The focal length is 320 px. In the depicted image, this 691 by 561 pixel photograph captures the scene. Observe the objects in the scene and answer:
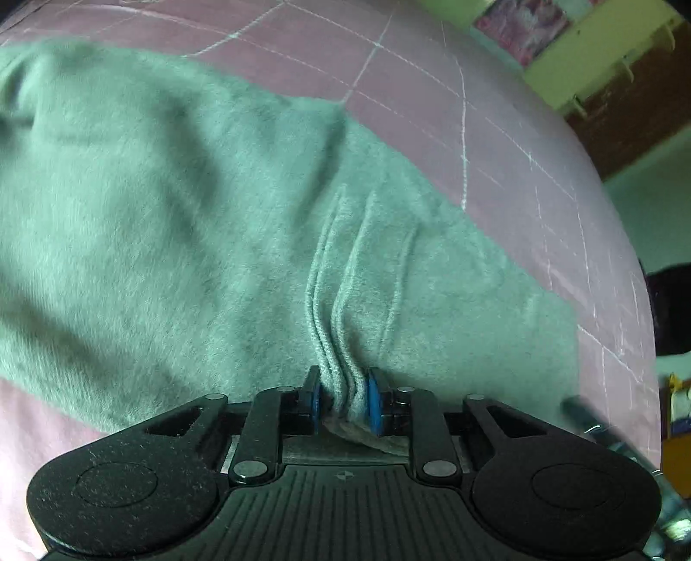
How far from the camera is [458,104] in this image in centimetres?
38.3

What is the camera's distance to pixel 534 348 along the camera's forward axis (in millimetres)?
226

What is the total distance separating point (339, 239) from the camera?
181 millimetres

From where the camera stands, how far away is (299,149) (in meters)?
0.191

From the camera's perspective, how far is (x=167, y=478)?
51mm

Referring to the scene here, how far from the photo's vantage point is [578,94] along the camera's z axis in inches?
48.32

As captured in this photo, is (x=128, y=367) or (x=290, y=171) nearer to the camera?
(x=128, y=367)

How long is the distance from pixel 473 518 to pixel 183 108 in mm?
231

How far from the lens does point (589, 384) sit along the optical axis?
0.292m

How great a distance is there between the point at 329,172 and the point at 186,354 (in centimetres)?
14.2

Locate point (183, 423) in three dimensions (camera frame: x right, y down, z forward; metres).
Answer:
(-0.047, 0.038, 0.080)

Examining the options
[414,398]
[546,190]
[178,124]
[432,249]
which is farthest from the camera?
[546,190]

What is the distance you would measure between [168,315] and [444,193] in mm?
244

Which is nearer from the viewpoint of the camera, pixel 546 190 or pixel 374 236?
pixel 374 236

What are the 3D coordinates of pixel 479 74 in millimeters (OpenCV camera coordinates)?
(304, -494, 547)

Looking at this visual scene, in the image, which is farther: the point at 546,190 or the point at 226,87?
the point at 546,190

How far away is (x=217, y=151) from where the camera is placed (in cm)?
16.4

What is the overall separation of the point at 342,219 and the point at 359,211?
0.016m

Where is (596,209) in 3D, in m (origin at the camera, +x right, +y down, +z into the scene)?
(0.629, -0.213, 0.595)

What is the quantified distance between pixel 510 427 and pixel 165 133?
0.689 feet

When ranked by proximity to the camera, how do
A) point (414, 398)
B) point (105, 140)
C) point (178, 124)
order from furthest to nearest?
point (178, 124) > point (105, 140) > point (414, 398)

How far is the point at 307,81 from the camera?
0.826 ft
